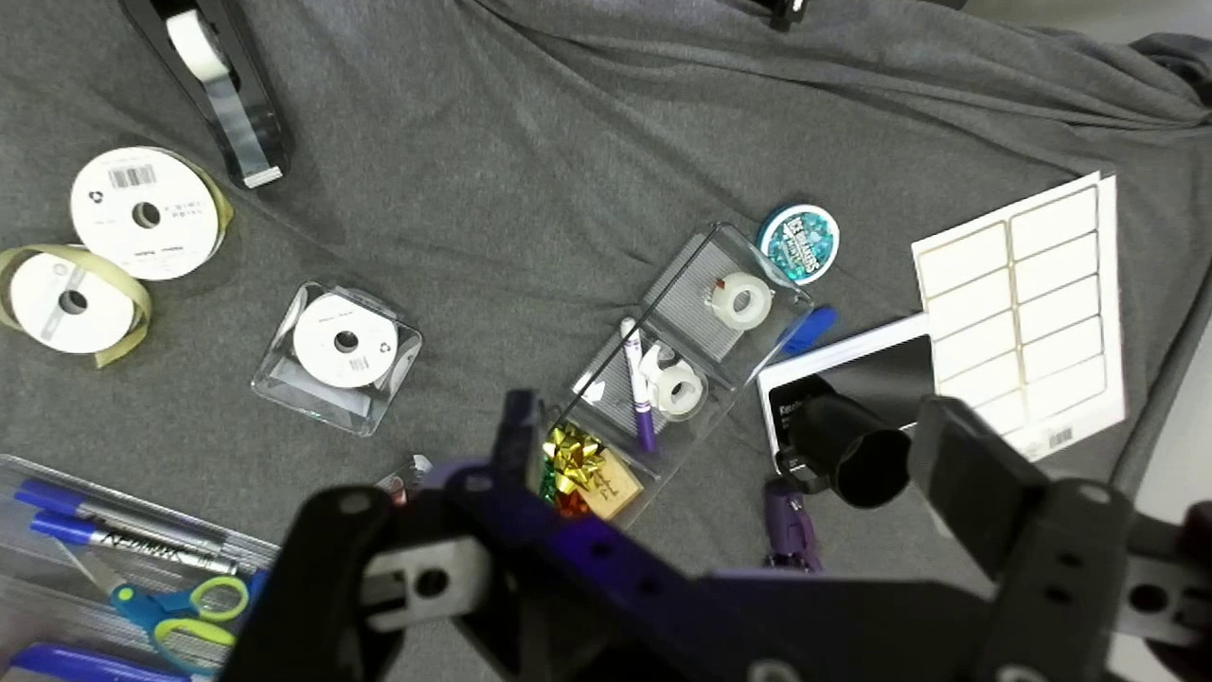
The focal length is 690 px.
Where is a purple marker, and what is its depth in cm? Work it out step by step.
Position in the image: (632, 349)
Edges: (627, 317), (649, 452)
Span in pixels = sqrt((649 - 627)**2 + (452 - 317)**2) = 137 px
Actual span ~ 13.6 cm
Depth = focal length * actual span / span in pixels = 690 * 13.6 / 137 = 68.5 cm
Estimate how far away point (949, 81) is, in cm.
64.4
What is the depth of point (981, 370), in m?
0.763
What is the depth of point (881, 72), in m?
0.628
